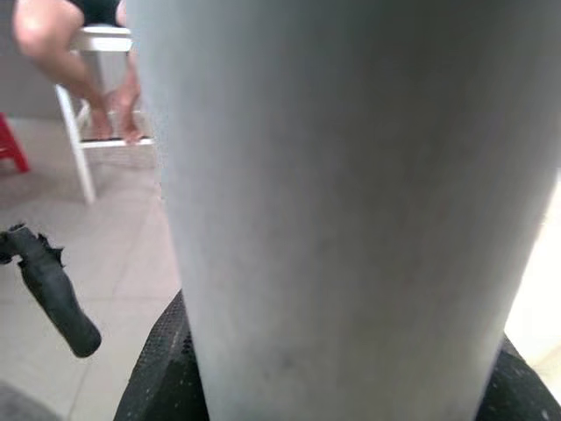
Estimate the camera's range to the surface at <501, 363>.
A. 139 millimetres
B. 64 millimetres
B. 64 millimetres
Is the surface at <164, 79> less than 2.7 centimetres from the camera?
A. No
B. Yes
A. No
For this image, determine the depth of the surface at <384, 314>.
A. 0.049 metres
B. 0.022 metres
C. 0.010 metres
A. 0.049 metres
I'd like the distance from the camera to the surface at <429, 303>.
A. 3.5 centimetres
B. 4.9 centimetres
B. 4.9 centimetres
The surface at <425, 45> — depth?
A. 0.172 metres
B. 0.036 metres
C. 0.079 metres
B. 0.036 metres
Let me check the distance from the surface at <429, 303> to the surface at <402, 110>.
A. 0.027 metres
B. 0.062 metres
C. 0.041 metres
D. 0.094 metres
A. 0.027 metres
